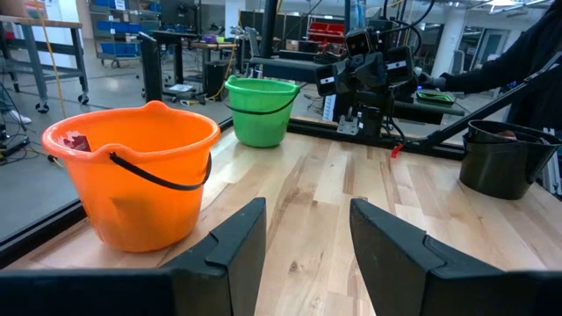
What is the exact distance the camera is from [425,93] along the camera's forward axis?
1.094m

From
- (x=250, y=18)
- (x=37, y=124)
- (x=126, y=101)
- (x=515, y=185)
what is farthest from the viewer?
(x=250, y=18)

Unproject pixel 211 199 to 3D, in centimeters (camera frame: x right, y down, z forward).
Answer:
(-11.1, 6.0, 43.8)

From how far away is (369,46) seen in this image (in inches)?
21.55

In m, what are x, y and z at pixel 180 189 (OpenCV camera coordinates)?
(-0.098, 0.027, 0.269)

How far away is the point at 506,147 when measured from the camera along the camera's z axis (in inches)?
19.11

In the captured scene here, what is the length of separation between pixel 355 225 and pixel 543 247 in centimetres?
46.9

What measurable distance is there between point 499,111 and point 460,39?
5.222 metres

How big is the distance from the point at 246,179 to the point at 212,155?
0.125 meters

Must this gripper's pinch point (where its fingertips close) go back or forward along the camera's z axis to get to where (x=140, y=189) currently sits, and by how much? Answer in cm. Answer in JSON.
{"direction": "forward", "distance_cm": 15.0}

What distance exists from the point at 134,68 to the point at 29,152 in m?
3.966

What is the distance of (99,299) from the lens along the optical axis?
36 millimetres

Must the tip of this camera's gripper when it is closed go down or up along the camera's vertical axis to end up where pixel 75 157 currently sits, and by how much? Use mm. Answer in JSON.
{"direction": "up", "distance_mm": 22}

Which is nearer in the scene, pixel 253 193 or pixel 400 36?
pixel 253 193

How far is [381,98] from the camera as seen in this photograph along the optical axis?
2.213ft

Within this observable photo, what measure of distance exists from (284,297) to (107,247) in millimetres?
210

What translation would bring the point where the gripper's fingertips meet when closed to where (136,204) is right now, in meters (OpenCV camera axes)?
(-0.150, 0.023, 0.161)

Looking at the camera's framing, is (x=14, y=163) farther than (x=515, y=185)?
Yes

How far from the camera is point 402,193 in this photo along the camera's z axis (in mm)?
515

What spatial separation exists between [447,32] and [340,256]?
5686 mm

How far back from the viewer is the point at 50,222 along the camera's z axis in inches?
13.12

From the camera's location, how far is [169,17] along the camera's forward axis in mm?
4550

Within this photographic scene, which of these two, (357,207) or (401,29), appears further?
(401,29)

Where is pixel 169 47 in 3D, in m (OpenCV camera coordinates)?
(-2.052, -2.047, 5.111)

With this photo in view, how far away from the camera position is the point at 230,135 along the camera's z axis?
70.8cm

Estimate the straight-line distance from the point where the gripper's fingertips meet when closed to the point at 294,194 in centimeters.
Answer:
36.8

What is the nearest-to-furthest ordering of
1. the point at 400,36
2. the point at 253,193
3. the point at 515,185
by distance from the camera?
the point at 253,193, the point at 515,185, the point at 400,36
